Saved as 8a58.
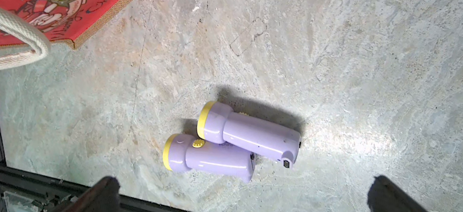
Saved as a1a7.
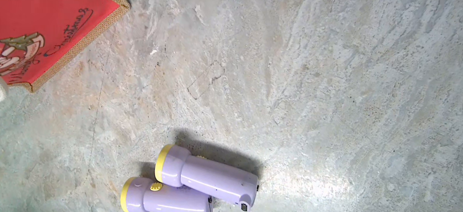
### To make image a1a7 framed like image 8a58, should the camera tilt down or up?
Down

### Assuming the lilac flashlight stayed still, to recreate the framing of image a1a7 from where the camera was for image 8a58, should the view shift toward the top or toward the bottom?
Toward the top

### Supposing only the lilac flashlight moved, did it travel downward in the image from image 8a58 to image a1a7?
Yes

